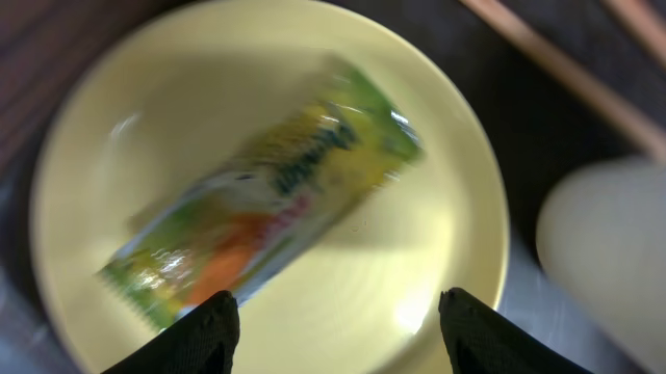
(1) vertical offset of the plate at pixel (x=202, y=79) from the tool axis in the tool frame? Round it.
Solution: up by 0.05 m
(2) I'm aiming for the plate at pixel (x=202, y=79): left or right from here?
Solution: left
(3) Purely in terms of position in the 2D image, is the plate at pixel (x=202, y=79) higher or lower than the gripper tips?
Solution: higher
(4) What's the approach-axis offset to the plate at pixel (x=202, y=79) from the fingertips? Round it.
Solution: about 0.08 m
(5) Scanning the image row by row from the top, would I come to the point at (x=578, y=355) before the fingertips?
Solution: no
